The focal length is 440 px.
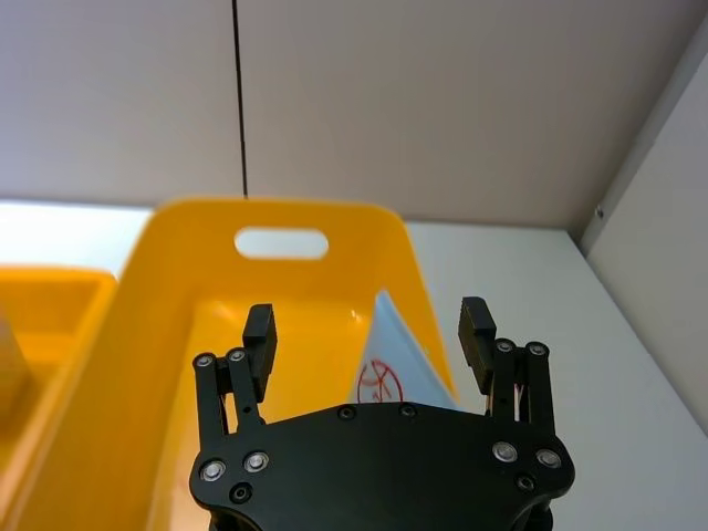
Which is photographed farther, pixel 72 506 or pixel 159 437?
pixel 159 437

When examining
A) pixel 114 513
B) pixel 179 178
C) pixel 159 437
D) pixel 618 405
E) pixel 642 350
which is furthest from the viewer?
pixel 179 178

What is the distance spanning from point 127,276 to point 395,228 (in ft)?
0.624

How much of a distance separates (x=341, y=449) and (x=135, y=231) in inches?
16.61

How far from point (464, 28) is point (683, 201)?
0.235m

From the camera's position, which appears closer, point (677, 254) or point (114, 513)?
point (114, 513)

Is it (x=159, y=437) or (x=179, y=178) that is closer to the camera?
(x=159, y=437)

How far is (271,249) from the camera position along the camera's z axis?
0.462 meters

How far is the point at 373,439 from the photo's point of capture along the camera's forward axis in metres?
0.113

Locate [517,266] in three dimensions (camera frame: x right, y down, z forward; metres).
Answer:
(0.174, 0.003, 0.467)

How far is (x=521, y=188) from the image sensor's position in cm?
47.0

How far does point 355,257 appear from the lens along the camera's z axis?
1.178 ft

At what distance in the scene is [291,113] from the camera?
0.418m

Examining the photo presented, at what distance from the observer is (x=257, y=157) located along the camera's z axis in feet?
1.467

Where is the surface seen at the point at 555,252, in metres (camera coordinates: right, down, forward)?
(0.226, -0.012, 0.489)

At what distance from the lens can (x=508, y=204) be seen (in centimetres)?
48.5

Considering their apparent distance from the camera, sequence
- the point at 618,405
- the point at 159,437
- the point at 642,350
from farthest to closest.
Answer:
the point at 642,350, the point at 618,405, the point at 159,437

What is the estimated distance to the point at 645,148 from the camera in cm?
40.6

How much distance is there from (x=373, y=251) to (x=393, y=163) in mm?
137

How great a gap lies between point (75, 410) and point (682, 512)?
0.382 m

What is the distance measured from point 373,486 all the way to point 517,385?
2.70 inches

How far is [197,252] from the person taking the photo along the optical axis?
340 mm

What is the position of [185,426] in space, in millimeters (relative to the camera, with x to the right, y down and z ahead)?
(-125, 120, 317)
